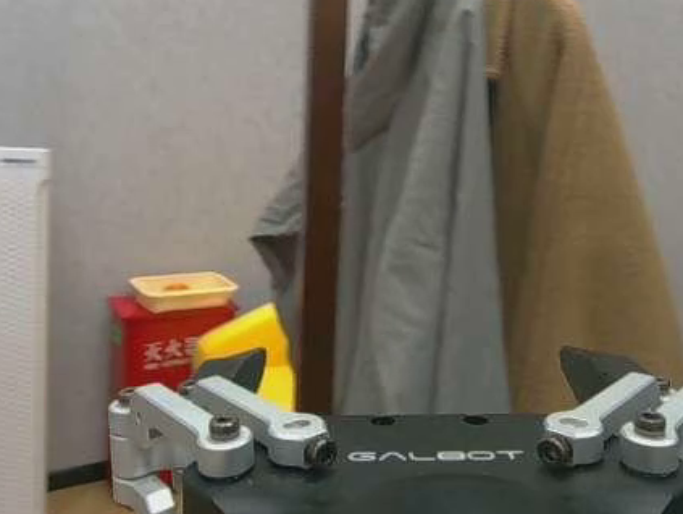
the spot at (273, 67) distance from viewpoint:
7.0 feet
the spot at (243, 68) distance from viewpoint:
6.9 feet
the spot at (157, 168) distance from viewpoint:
6.6 feet
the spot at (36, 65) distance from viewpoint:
5.8 feet
